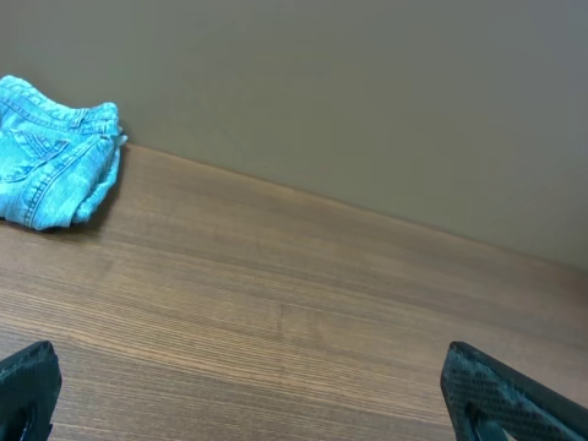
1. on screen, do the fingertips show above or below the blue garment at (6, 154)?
Below
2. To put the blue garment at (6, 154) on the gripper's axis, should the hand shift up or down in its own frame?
Down
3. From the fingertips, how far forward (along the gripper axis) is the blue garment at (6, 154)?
Roughly 33.7 cm
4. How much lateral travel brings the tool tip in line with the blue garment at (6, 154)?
26.4 cm to the left
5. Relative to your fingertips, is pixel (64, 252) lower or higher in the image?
Higher
